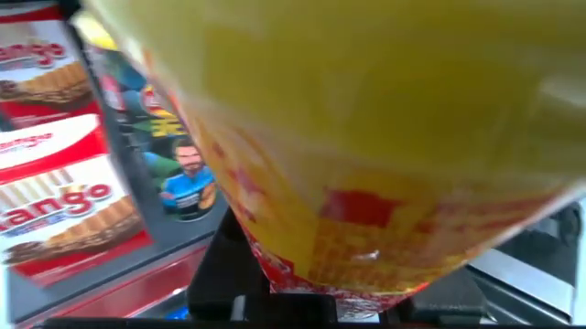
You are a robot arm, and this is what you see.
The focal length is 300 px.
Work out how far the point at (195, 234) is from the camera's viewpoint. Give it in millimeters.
The depth is 314mm.
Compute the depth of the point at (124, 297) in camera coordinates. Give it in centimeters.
The depth is 28.0cm.
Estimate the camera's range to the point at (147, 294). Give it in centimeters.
Roughly 28.9cm from the viewpoint.
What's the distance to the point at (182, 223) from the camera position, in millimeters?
Depth: 309mm.
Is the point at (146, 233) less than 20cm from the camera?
Nope
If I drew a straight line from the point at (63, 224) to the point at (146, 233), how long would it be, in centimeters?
Somewhere around 6.8cm.
